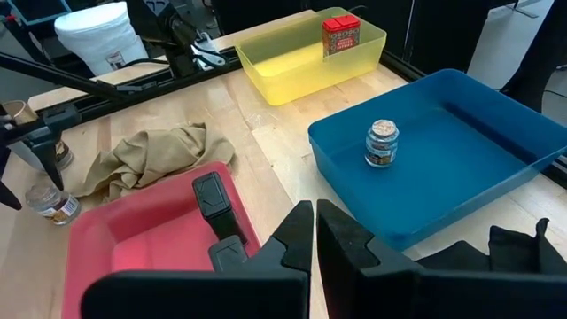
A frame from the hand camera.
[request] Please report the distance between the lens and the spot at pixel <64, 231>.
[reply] Close to 392 mm.
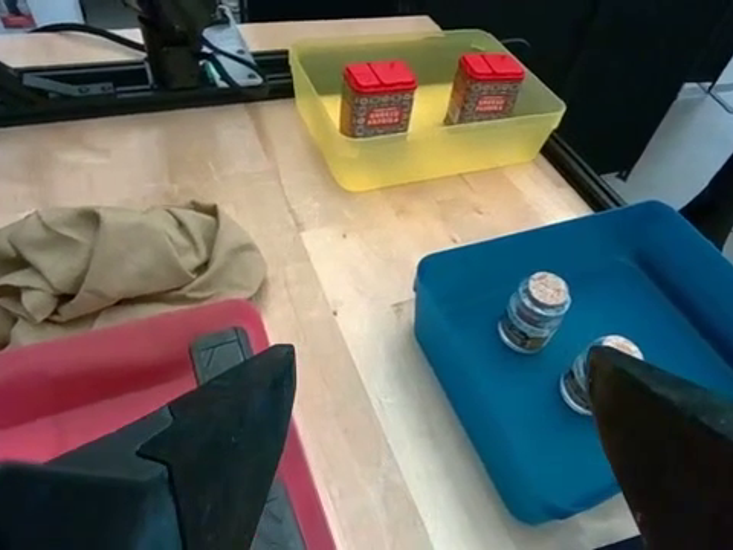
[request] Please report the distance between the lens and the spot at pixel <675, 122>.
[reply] Close to 2222 mm.
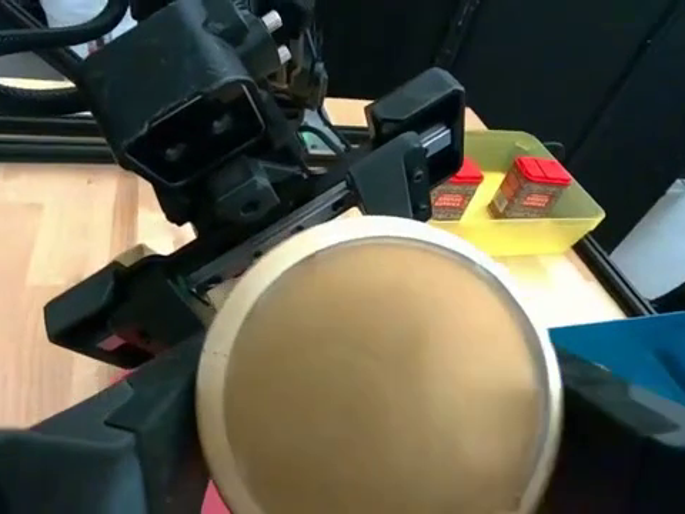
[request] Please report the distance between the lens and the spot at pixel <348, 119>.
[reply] Close to 705 mm.
